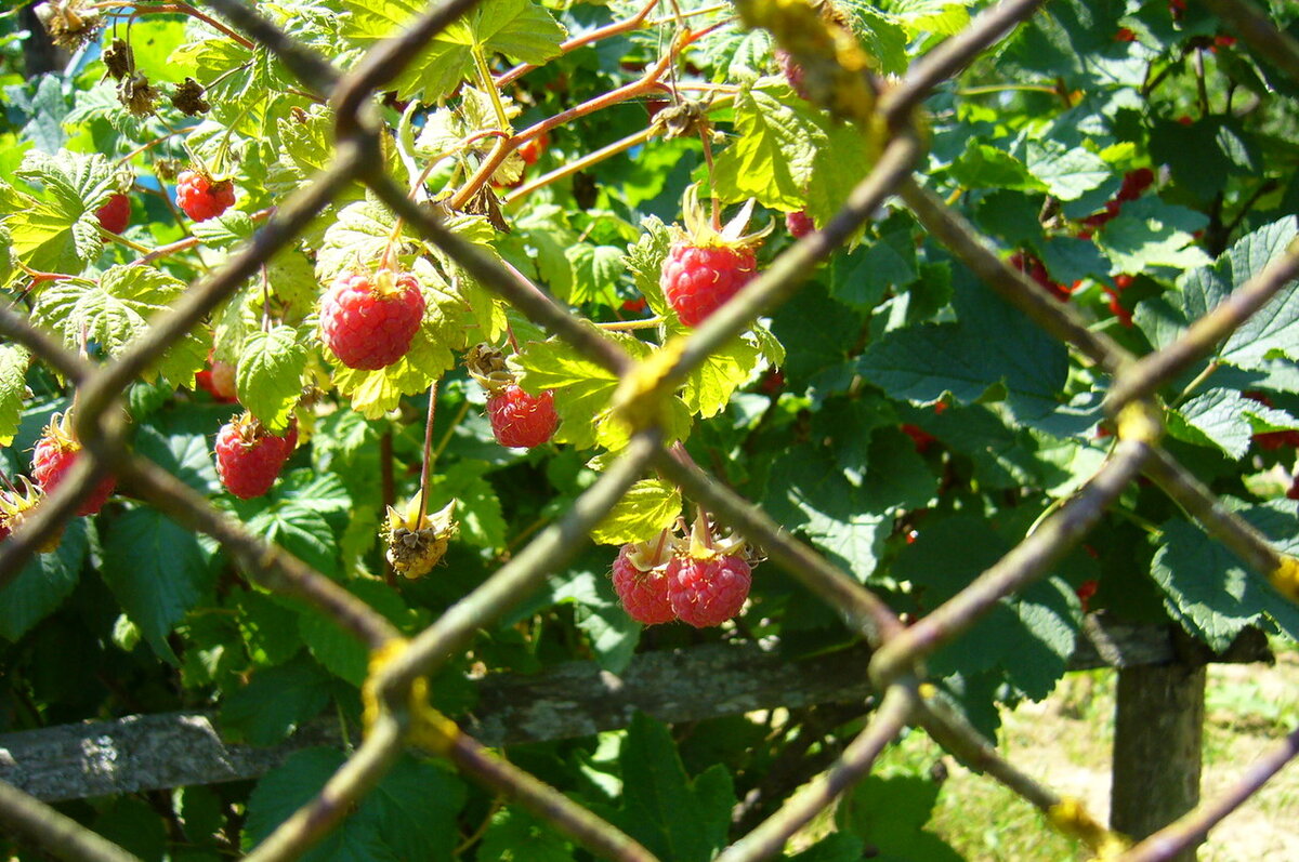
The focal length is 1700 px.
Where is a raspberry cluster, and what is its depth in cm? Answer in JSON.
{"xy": [683, 578], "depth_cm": 34.6}
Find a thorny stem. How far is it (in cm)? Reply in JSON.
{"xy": [428, 453], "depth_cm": 36.0}
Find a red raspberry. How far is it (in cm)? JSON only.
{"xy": [371, 317], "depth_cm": 31.8}
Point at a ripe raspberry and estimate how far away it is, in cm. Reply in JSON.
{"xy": [707, 260], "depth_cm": 32.5}
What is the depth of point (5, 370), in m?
0.354
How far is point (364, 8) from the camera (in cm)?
32.8
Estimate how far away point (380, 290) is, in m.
0.320
